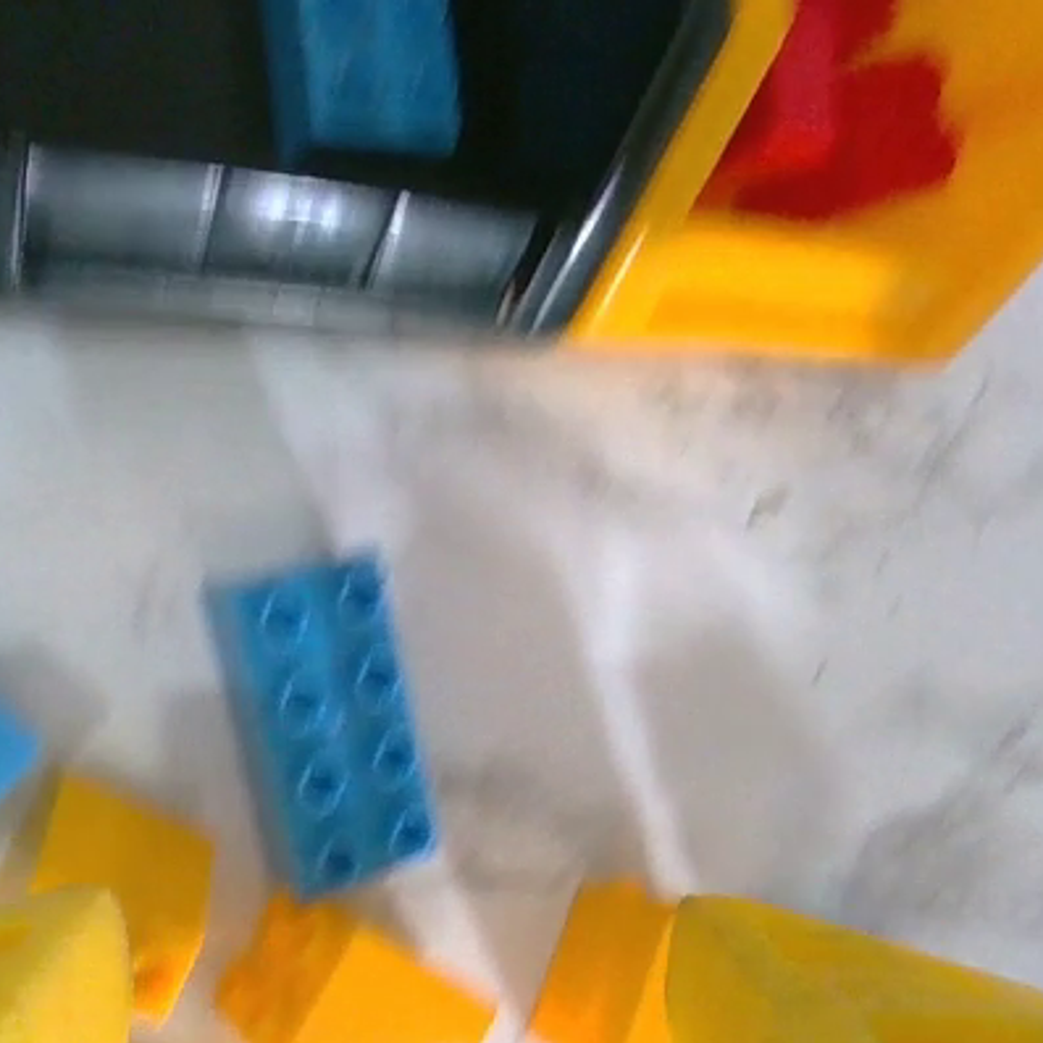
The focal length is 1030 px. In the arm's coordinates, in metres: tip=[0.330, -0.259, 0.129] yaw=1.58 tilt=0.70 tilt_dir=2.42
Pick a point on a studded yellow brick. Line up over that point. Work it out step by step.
Studded yellow brick: at (337, 1004)
Spot straight below the gripper: (107, 770)
Offset right in the image ≈ 0.034 m
Offset up in the image ≈ -0.040 m
Image right, in the arm's axes = (cos(yaw), sin(yaw)) = (cos(1.58), sin(1.58)) = (-0.009, 1.000)
Image up, in the arm's axes = (-sin(yaw), cos(yaw)) = (-1.000, -0.009)
Move = offset right × image right + offset up × image up = 0.034 × (-0.009, 1.000) + (-0.040) × (-1.000, -0.009) = (0.040, 0.034) m
Goal = tip + move = (0.330, -0.259) + (0.040, 0.034) = (0.370, -0.225) m
Distance to move = √(0.040² + 0.034²) = 0.052 m
Lined up before the move (within 0.02 m)? 0.052 ≥ 0.02, so no
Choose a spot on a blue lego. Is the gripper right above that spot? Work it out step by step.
Blue lego: at (303, 637)
Spot straight below the gripper: (107, 770)
Offset right in the image ≈ 0.031 m
Offset up in the image ≈ 0.027 m
Image right, in the arm's axes = (cos(yaw), sin(yaw)) = (cos(1.58), sin(1.58)) = (-0.009, 1.000)
Image up, in the arm's axes = (-sin(yaw), cos(yaw)) = (-1.000, -0.009)
Move = offset right × image right + offset up × image up = 0.031 × (-0.009, 1.000) + 0.027 × (-1.000, -0.009) = (-0.027, 0.031) m
Goal = tip + move = (0.330, -0.259) + (-0.027, 0.031) = (0.303, -0.228) m
Distance to move = √((-0.027)² + 0.031²) = 0.041 m
Lined up (within 0.02 m)? 0.041 ≥ 0.02, so no
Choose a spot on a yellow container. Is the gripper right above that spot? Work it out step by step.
Yellow container: at (905, 277)
Spot straight below the gripper: (107, 770)
Offset right in the image ≈ 0.168 m
Offset up in the image ≈ 0.108 m
Image right, in the arm's axes = (cos(yaw), sin(yaw)) = (cos(1.58), sin(1.58)) = (-0.009, 1.000)
Image up, in the arm's axes = (-sin(yaw), cos(yaw)) = (-1.000, -0.009)
Move = offset right × image right + offset up × image up = 0.168 × (-0.009, 1.000) + 0.108 × (-1.000, -0.009) = (-0.110, 0.167) m
Goal = tip + move = (0.330, -0.259) + (-0.110, 0.167) = (0.220, -0.092) m
Distance to move = √((-0.110)² + 0.167²) = 0.200 m
Lined up (within 0.02 m)? 0.200 ≥ 0.02, so no
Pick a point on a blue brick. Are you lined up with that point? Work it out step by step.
Blue brick: at (361, 66)
Spot straight below the gripper: (107, 770)
Offset right in the image ≈ 0.041 m
Offset up in the image ≈ 0.135 m
Image right, in the arm's axes = (cos(yaw), sin(yaw)) = (cos(1.58), sin(1.58)) = (-0.009, 1.000)
Image up, in the arm's axes = (-sin(yaw), cos(yaw)) = (-1.000, -0.009)
Move = offset right × image right + offset up × image up = 0.041 × (-0.009, 1.000) + 0.135 × (-1.000, -0.009) = (-0.135, 0.040) m
Goal = tip + move = (0.330, -0.259) + (-0.135, 0.040) = (0.195, -0.219) m
Distance to move = √((-0.135)² + 0.040²) = 0.141 m
Lined up (within 0.02 m)? 0.141 ≥ 0.02, so no
